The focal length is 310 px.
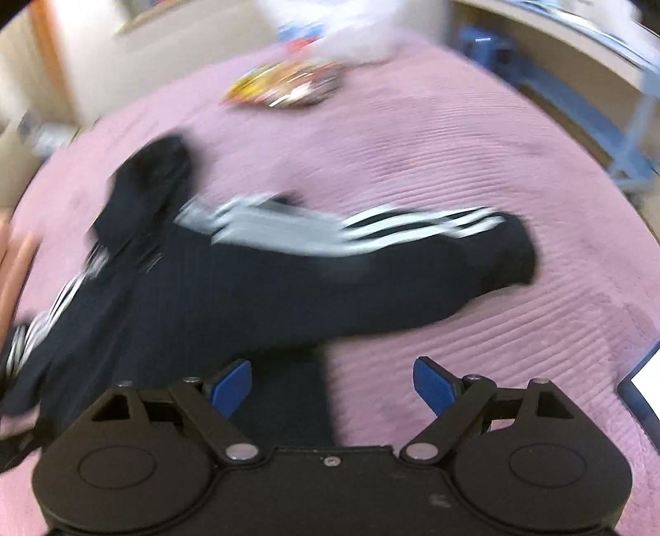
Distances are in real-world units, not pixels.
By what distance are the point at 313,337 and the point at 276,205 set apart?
0.614 feet

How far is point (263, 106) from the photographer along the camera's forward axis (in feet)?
1.88

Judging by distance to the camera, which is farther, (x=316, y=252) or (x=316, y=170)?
(x=316, y=170)

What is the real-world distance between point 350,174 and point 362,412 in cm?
31.0

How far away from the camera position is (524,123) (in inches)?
17.35

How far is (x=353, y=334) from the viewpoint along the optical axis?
283 millimetres

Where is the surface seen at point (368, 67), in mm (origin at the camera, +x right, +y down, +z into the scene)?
(90, -554, 624)

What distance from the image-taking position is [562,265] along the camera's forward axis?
0.29 m

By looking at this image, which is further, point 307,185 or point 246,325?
point 307,185

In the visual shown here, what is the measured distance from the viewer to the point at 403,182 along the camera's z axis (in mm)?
388

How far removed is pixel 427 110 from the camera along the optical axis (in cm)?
48.0

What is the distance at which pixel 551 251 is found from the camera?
0.30m

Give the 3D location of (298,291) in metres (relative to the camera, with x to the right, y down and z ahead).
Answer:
(-0.034, 0.005, 0.299)

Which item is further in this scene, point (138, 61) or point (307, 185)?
point (138, 61)

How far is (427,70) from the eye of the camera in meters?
0.59

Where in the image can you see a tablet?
[644,388]

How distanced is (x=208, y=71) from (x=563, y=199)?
1.16 meters

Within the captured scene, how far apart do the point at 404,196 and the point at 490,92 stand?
0.43m
